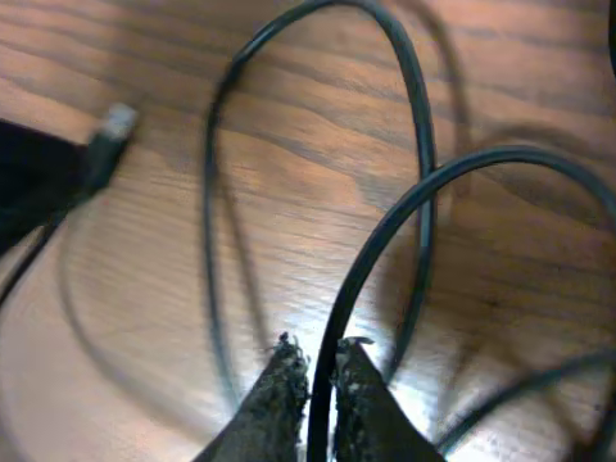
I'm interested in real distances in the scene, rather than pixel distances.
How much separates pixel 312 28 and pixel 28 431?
202 mm

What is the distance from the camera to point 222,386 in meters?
0.149

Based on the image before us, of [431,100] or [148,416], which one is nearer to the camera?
[431,100]

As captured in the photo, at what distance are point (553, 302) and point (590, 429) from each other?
3.5 cm

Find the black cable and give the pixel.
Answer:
(481, 158)

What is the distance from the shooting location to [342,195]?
0.453ft

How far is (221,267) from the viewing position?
0.151 meters

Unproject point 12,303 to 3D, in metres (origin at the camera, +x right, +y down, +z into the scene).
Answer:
(-0.133, 0.033, 0.186)

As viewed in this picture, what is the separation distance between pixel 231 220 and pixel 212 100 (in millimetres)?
46

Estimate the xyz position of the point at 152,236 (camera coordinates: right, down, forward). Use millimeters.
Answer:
(-61, 2, 162)

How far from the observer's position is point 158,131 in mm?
164

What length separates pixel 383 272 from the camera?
0.433ft

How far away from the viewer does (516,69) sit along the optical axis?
4.82 inches

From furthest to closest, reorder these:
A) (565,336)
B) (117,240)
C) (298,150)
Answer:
(117,240)
(298,150)
(565,336)

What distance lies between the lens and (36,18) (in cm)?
19.1

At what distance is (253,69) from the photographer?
5.97 inches

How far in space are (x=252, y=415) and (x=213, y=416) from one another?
0.093 meters
